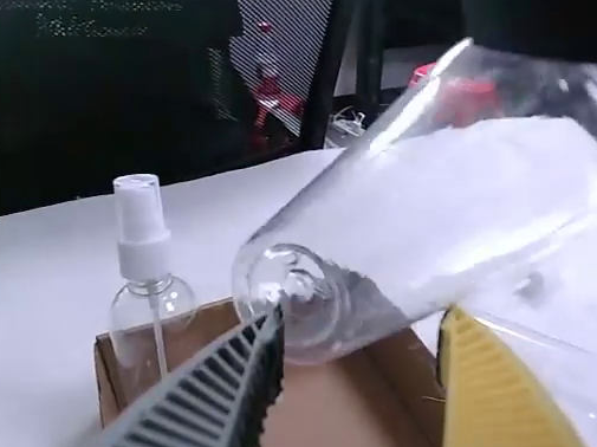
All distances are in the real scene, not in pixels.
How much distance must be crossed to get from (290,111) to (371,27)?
1523 mm

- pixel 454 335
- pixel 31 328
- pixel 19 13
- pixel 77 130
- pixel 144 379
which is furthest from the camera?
pixel 77 130

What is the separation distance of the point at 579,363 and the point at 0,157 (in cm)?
56.2

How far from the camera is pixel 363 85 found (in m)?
2.197

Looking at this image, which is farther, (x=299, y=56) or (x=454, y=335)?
(x=299, y=56)

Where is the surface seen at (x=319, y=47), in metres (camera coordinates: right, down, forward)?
(0.025, -0.207, 0.624)

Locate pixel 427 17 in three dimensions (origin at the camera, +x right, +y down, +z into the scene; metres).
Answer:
(0.508, -0.813, 2.066)

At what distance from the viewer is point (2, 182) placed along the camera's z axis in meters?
0.594

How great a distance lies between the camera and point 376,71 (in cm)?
212.0

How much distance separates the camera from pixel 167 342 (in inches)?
9.63

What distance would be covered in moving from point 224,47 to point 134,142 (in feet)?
0.481

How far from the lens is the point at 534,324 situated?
36.4 centimetres

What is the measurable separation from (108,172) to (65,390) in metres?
0.345

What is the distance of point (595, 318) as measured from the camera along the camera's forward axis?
14.54 inches

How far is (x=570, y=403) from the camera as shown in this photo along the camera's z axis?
12.26 inches

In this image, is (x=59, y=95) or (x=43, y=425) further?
(x=59, y=95)

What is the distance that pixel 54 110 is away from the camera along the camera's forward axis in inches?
21.44

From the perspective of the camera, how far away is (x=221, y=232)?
1.478ft

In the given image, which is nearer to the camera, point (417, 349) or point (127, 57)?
point (417, 349)

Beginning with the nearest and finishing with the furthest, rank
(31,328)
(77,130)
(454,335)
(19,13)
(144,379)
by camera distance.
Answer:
(454,335) < (144,379) < (31,328) < (19,13) < (77,130)

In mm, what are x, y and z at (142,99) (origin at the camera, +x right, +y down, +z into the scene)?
(-165, -131, 573)

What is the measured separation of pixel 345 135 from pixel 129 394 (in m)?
1.967

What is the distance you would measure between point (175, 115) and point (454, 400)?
553 mm
